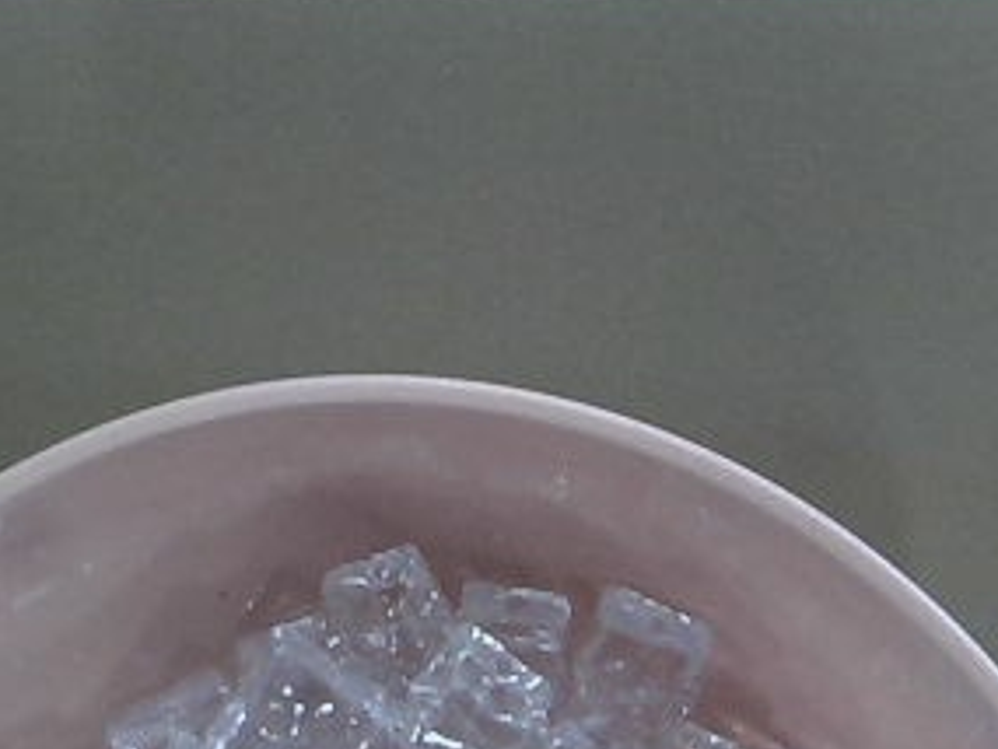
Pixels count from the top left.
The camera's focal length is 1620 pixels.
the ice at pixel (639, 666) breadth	0.02 m
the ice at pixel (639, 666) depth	0.27 m
